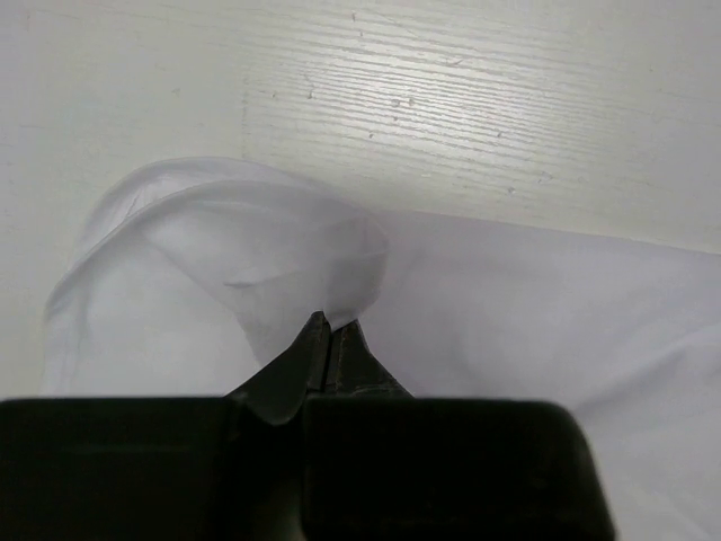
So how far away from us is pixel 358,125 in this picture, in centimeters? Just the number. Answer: 21.6
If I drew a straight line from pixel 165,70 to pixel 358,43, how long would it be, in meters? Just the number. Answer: 0.097
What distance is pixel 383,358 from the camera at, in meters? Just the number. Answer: 0.246
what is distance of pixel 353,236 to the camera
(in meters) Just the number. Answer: 0.229
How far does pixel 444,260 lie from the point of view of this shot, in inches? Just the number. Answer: 9.0
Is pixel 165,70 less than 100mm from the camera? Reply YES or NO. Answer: NO
